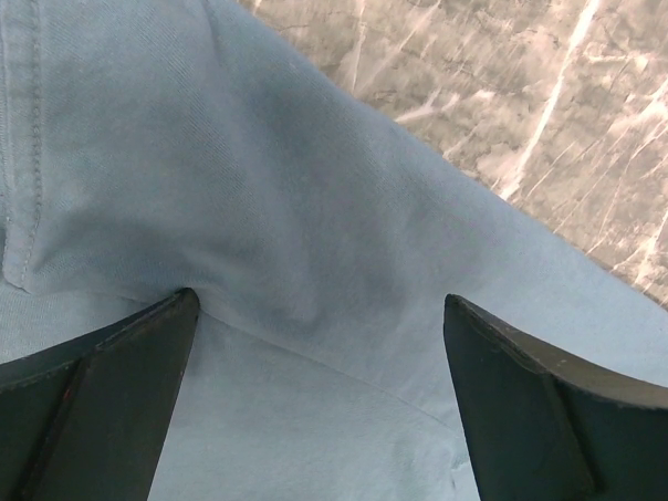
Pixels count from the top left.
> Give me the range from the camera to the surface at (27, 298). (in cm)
That's 13.3 cm.
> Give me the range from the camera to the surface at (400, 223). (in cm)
Depth: 16.6 cm.
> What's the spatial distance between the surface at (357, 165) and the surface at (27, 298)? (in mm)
Roughly 114 mm.
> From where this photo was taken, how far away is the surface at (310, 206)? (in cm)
15.2 cm from the camera.
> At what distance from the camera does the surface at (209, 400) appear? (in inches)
6.8 in from the camera.
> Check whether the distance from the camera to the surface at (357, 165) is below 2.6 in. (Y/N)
N.
